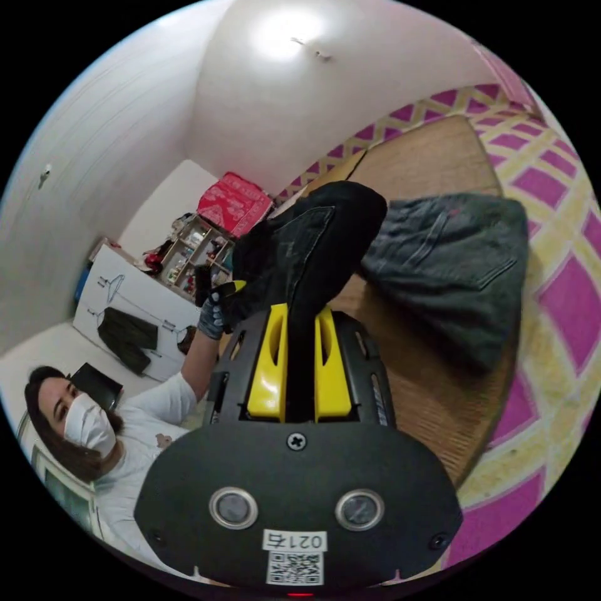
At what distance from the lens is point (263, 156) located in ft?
6.562

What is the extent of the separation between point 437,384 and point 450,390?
0.091ft

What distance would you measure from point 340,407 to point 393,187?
0.926m

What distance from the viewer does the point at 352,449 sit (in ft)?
0.138

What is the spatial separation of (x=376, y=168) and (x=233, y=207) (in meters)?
2.515

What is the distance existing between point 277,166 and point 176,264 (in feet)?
7.845

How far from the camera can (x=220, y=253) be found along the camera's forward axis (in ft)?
9.830

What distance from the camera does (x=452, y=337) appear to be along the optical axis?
20.3 centimetres

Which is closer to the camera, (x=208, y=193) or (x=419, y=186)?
(x=419, y=186)

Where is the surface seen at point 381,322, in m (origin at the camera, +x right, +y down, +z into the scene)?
(0.191, 0.041, 0.397)

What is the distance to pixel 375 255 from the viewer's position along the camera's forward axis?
35.1 cm

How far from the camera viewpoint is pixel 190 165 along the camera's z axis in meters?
2.424

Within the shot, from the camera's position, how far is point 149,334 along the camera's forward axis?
2.066 meters

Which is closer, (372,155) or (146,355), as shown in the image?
(372,155)

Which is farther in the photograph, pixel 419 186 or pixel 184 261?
pixel 184 261

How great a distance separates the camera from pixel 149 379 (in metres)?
2.120

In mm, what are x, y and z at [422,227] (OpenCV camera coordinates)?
(260, -167, 308)

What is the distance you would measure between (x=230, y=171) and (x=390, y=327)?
140.30 inches

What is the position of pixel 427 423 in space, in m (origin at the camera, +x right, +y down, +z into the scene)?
(0.208, 0.194, 0.210)

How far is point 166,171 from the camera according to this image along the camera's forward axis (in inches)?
87.35

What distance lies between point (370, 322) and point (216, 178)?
390.8 cm

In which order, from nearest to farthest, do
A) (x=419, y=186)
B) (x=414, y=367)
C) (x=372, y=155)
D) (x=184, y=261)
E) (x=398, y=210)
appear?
(x=414, y=367), (x=398, y=210), (x=419, y=186), (x=372, y=155), (x=184, y=261)

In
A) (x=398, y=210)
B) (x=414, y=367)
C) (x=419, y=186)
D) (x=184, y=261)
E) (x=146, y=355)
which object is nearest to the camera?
(x=414, y=367)
